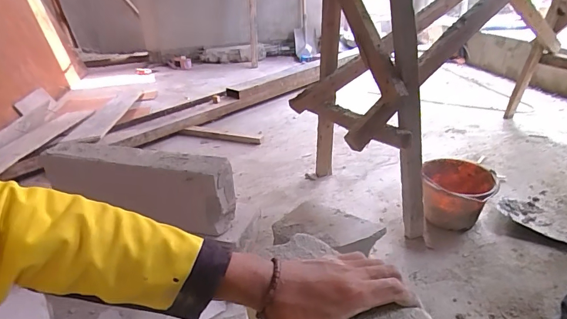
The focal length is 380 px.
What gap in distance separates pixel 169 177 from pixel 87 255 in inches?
29.63

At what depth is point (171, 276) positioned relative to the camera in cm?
33.2

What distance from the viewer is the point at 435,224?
121.4cm

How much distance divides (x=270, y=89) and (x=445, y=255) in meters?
1.679

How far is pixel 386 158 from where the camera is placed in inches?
66.44

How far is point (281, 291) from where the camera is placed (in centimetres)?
34.2

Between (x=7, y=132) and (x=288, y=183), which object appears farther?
(x=7, y=132)

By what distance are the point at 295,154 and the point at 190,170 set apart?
0.819 metres

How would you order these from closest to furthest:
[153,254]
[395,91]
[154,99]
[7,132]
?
[153,254] → [395,91] → [7,132] → [154,99]

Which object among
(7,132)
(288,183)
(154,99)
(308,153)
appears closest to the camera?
(288,183)

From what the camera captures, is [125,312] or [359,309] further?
[125,312]

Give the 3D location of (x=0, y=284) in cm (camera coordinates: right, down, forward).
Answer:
(-22.2, 9.8, 30.0)

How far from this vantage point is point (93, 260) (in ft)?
1.033

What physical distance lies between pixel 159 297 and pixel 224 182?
71.1 centimetres

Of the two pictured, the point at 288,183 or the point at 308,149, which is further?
the point at 308,149

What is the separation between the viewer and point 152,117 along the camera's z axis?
2.087 meters

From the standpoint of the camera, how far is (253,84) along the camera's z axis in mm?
2452

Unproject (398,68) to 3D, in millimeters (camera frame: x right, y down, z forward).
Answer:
(319, -252, 1059)

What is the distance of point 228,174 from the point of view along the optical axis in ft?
3.566

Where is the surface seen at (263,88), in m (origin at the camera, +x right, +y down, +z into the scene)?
(-0.126, -0.451, 2.430)

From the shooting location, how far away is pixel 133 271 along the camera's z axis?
325mm

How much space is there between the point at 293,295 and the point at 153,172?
805 mm

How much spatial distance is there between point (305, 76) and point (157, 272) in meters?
2.394
